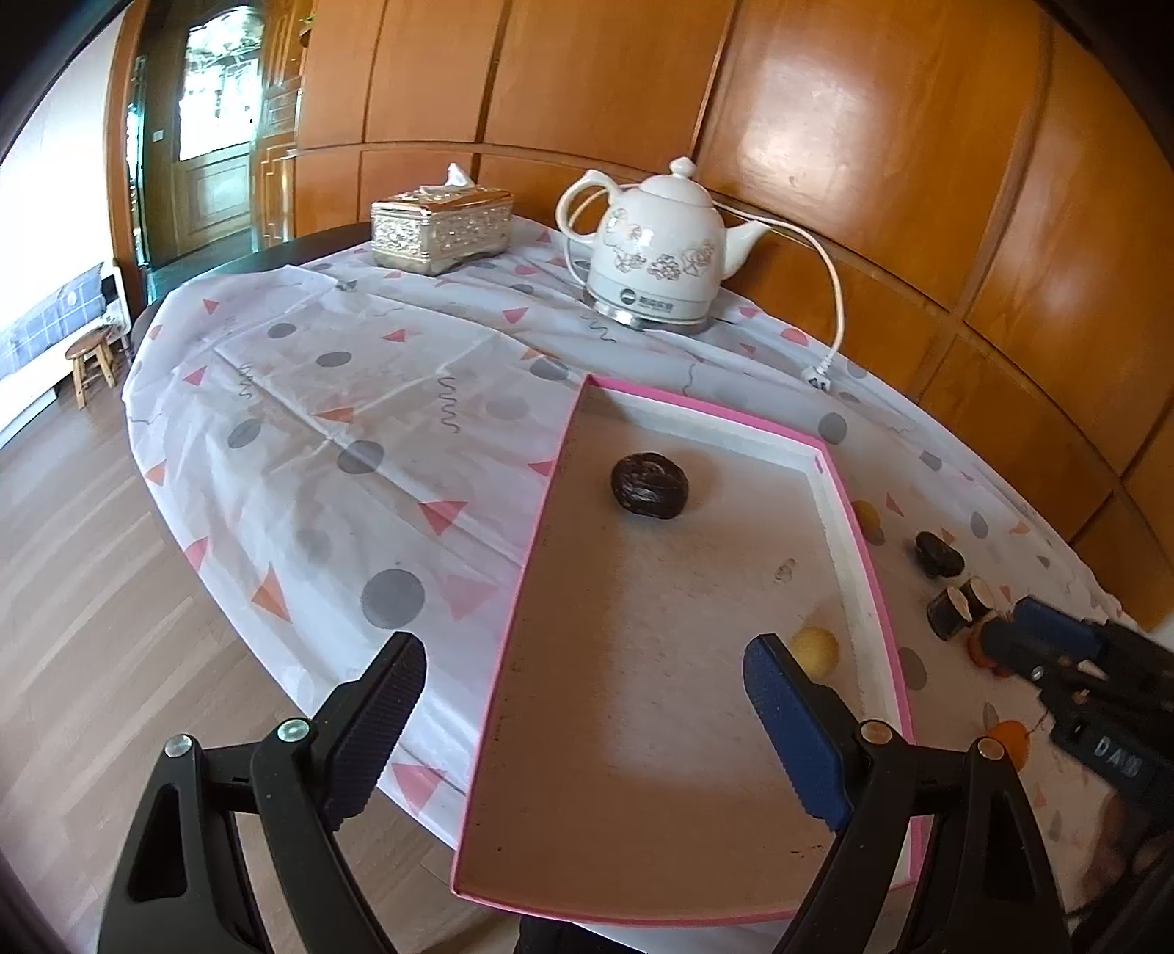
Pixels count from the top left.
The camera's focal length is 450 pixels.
<question>If the dark round fruit @ column 650, row 485 gets picked up only if it is not closer to the camera than the white teapot, does the dark round fruit @ column 650, row 485 get picked up?</question>
<answer>no</answer>
<question>Scanning sideways across the image, starting from which edge, left or right, would the yellowish fruit @ column 813, row 647 turn up later?</question>
<answer>left</answer>
<question>To make 'the white teapot is ___ the camera than the dark round fruit @ column 650, row 485' false, which would you put in the blank, closer to or farther from?</question>
<answer>closer to</answer>
